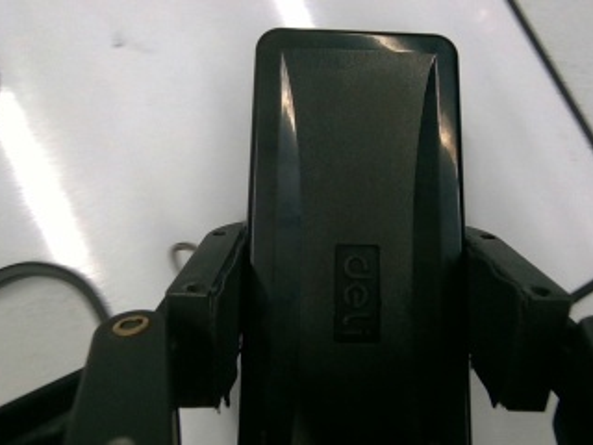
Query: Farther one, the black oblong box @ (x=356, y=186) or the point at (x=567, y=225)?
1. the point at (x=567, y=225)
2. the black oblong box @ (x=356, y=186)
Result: 1
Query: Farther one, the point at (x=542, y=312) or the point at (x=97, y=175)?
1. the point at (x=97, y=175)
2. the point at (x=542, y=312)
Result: 1
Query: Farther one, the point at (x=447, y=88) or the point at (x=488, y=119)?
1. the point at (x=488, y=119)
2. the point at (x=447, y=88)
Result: 1
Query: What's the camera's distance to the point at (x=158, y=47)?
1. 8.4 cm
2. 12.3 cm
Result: 2
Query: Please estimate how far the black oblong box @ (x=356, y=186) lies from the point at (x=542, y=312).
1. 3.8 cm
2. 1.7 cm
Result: 1
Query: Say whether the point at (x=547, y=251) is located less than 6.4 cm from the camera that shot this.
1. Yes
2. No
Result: 2
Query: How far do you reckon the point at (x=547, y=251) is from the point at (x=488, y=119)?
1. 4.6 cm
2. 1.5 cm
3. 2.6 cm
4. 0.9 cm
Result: 1
